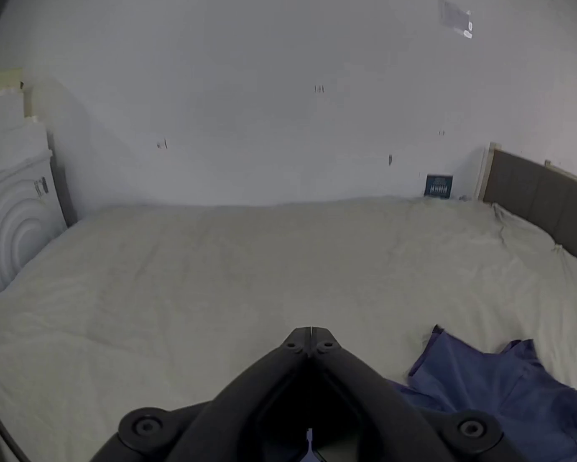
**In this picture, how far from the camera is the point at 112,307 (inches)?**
16.2 inches

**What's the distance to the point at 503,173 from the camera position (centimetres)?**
80.8 centimetres

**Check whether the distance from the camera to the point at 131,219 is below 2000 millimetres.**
yes

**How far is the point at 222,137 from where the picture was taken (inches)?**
34.6 inches

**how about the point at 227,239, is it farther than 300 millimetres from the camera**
yes

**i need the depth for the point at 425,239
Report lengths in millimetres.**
663 millimetres

